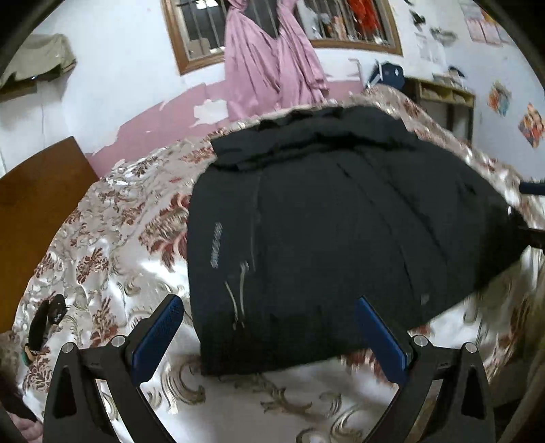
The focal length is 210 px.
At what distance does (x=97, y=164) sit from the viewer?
3.511ft

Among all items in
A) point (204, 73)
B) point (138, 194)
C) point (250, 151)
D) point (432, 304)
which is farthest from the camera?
point (204, 73)

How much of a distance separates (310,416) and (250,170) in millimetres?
352

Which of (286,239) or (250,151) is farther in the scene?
(250,151)

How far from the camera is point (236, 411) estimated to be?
14.4 cm

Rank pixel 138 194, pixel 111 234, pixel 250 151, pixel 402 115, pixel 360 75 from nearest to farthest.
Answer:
1. pixel 250 151
2. pixel 111 234
3. pixel 138 194
4. pixel 402 115
5. pixel 360 75

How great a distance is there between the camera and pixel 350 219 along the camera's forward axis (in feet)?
0.693

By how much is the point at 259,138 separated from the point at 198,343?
0.375 metres

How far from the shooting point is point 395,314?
15.3 centimetres

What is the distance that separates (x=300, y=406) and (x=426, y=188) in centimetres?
31.6

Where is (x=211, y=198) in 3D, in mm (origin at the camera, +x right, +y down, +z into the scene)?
(-79, -55, 280)

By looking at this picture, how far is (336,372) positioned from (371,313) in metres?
0.123

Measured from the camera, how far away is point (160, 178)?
0.503m

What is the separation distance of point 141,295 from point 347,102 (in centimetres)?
149.8

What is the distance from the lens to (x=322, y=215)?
0.217 metres

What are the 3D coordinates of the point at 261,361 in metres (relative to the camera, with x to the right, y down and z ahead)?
(-0.007, 0.106, 0.159)

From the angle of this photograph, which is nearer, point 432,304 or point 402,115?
point 432,304

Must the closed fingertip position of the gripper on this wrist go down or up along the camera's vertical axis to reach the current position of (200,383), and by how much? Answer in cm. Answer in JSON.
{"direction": "down", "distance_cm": 10.4}

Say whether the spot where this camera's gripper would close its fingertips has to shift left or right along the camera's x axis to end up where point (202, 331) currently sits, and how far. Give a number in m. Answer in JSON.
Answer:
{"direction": "left", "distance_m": 0.059}

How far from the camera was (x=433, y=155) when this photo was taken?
0.285m

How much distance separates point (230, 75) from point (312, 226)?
1.272 m

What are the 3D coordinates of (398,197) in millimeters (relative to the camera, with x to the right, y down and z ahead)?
(169, -52, 233)

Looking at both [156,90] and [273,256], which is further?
[156,90]

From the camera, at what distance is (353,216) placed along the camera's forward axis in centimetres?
21.4

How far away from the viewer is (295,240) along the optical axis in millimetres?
203

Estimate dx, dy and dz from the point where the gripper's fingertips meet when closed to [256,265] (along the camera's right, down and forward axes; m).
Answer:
(-0.011, -0.009, 0.064)

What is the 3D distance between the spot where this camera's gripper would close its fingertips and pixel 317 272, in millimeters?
68
